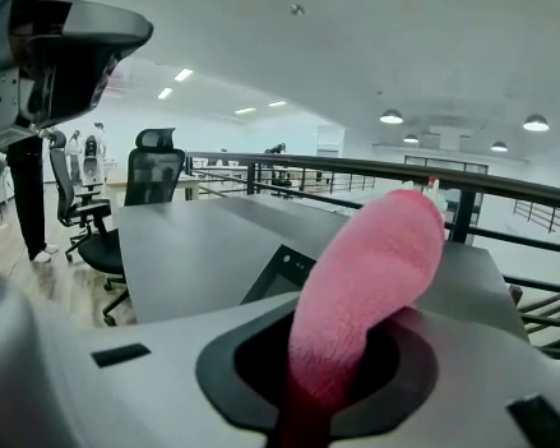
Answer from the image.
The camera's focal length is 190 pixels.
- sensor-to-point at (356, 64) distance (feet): 10.0
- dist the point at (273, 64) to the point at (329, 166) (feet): 10.0
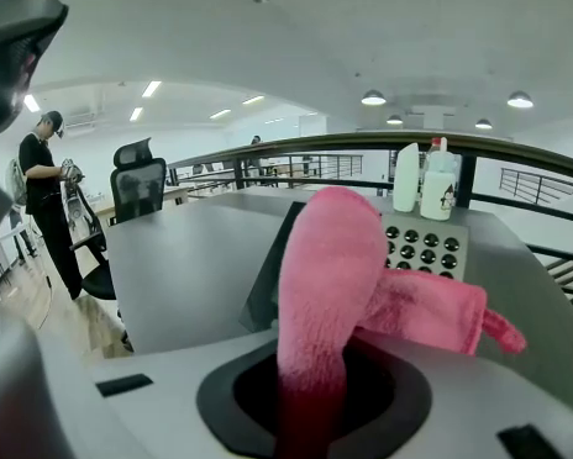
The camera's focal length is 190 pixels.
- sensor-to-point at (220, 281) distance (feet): 0.9
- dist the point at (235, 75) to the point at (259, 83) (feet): 1.7
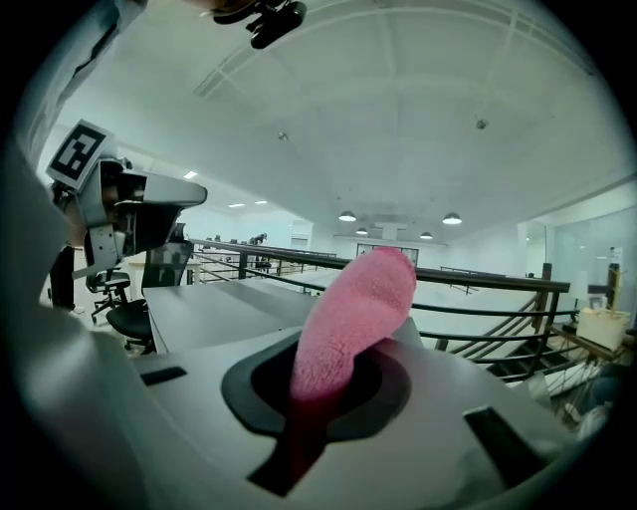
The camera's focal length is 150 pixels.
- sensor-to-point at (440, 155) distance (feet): 8.1
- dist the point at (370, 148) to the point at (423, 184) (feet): 6.7
